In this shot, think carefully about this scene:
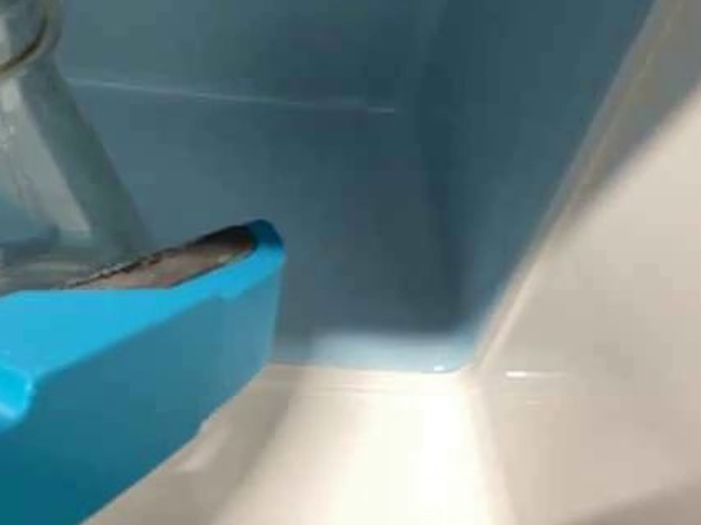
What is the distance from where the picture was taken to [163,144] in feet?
0.867

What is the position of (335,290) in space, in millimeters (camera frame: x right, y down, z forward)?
(-5, 9, 236)

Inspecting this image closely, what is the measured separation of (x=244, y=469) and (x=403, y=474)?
44mm

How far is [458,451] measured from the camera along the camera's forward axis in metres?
0.209

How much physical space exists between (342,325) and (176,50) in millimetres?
130

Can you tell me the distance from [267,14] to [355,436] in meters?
0.158

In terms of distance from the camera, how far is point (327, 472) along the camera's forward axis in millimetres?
200

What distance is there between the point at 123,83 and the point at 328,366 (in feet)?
0.483

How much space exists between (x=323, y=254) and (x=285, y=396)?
0.179ft

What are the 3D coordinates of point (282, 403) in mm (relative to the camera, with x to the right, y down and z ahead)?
(-20, 41, 209)

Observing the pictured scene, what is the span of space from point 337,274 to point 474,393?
57mm

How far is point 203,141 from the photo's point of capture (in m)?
0.269

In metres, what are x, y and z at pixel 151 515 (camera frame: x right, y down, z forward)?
(-0.051, 0.065, 0.185)

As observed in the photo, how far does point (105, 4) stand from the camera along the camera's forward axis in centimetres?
26.0

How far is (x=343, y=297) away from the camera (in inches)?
9.23

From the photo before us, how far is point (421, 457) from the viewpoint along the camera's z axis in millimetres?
206

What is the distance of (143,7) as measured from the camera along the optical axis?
26.2 centimetres

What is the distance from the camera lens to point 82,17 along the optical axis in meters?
0.263
